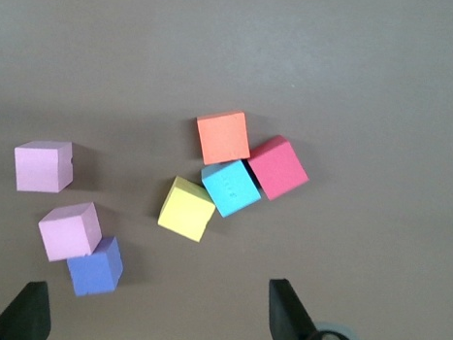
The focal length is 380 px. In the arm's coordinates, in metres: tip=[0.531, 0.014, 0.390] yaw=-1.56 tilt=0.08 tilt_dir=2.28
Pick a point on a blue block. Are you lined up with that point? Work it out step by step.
Blue block: at (228, 183)
Where the gripper would land: (191, 143)
Error right in the image ≈ 0.052 m
Error up in the image ≈ -0.044 m
Image right, in the arm's axes = (cos(yaw), sin(yaw)) = (cos(-1.56), sin(-1.56)) = (0.011, -1.000)
Image up, in the arm's axes = (-sin(yaw), cos(yaw)) = (1.000, 0.011)
Move = error right × image right + error up × image up = 0.052 × (0.011, -1.000) + (-0.044) × (1.000, 0.011) = (-0.043, -0.052) m
Target = tip + move = (0.531, 0.014) + (-0.043, -0.052) = (0.488, -0.038) m
Distance to move = √((-0.043)² + (-0.052)²) = 0.067 m
Lined up (within 0.02 m)? 0.067 ≥ 0.02, so no
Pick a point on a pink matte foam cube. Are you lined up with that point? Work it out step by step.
Pink matte foam cube: at (43, 163)
Where the gripper would land: (191, 143)
Error right in the image ≈ -0.195 m
Error up in the image ≈ -0.016 m
Image right, in the arm's axes = (cos(yaw), sin(yaw)) = (cos(-1.56), sin(-1.56)) = (0.011, -1.000)
Image up, in the arm's axes = (-sin(yaw), cos(yaw)) = (1.000, 0.011)
Move = error right × image right + error up × image up = -0.195 × (0.011, -1.000) + (-0.016) × (1.000, 0.011) = (-0.018, 0.195) m
Target = tip + move = (0.531, 0.014) + (-0.018, 0.195) = (0.513, 0.209) m
Distance to move = √((-0.018)² + 0.195²) = 0.196 m
Lined up (within 0.02 m)? 0.196 ≥ 0.02, so no
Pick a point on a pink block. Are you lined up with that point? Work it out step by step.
Pink block: at (71, 234)
Where the gripper would land: (191, 143)
Error right in the image ≈ -0.164 m
Error up in the image ≈ -0.116 m
Image right, in the arm's axes = (cos(yaw), sin(yaw)) = (cos(-1.56), sin(-1.56)) = (0.011, -1.000)
Image up, in the arm's axes = (-sin(yaw), cos(yaw)) = (1.000, 0.011)
Move = error right × image right + error up × image up = -0.164 × (0.011, -1.000) + (-0.116) × (1.000, 0.011) = (-0.118, 0.163) m
Target = tip + move = (0.531, 0.014) + (-0.118, 0.163) = (0.413, 0.177) m
Distance to move = √((-0.118)² + 0.163²) = 0.201 m
Lined up (within 0.02 m)? 0.201 ≥ 0.02, so no
